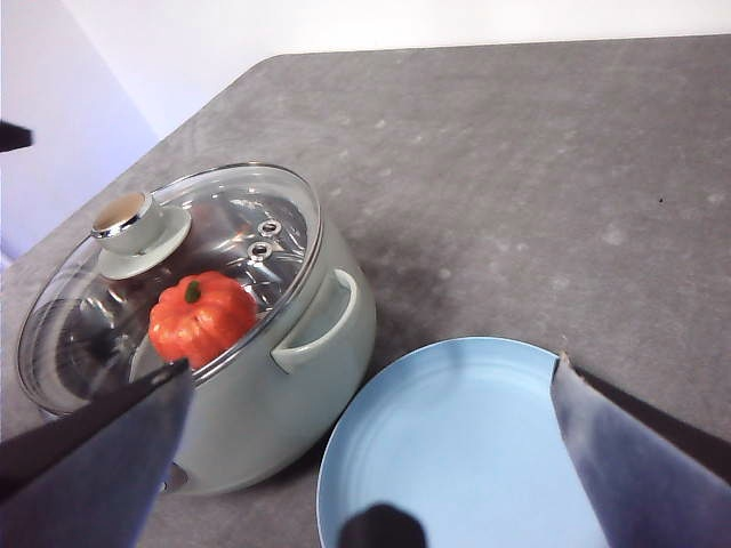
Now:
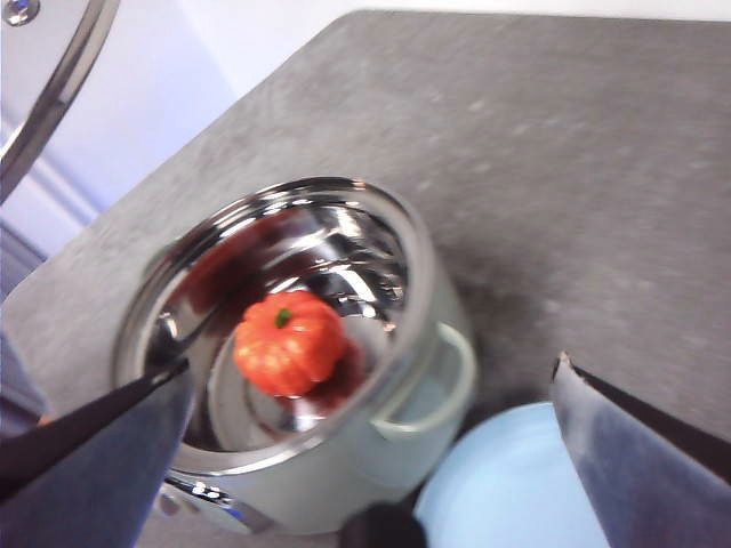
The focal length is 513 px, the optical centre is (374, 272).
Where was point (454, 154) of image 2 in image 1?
[361, 164]
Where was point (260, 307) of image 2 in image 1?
[174, 289]
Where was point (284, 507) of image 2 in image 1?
[194, 451]
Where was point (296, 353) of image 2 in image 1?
[206, 321]
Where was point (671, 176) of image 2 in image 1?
[540, 161]
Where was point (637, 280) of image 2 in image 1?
[515, 243]
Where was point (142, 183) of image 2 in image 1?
[67, 220]
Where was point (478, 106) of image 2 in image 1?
[381, 124]
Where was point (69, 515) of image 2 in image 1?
on the gripper
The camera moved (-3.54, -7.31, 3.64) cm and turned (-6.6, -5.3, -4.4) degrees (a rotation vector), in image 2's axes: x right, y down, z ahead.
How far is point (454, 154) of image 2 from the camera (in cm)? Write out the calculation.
Same point in image 1: (361, 164)
Lens distortion: small
Without the rotation = (361, 164) rotated by (6.6, 5.3, 4.4) degrees = (420, 101)
Disparity in y = 101 - 154 = -53 px
Pixels from centre = 101 - 272 = -171 px
Depth = (focal length · move down - pixels from centre · move ahead) / disparity = (513 · (-7.31) - (-171) · 3.64) / (-53) = (-3750.03 - (-622.44)) / (-53) = -3127.59 / (-53) = 59.0 cm
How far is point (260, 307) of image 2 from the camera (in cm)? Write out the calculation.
Same point in image 1: (174, 289)
Lens distortion: small
Without the rotation = (174, 289) rotated by (6.6, 5.3, 4.4) degrees = (228, 217)
Disparity in y = 217 - 307 = -90 px
Pixels from centre = 217 - 272 = -55 px
Depth = (focal length · move down - pixels from centre · move ahead) / disparity = (513 · (-7.31) - (-55) · 3.64) / (-90) = (-3750.03 - (-200.2)) / (-90) = -3549.83 / (-90) = 39.4 cm
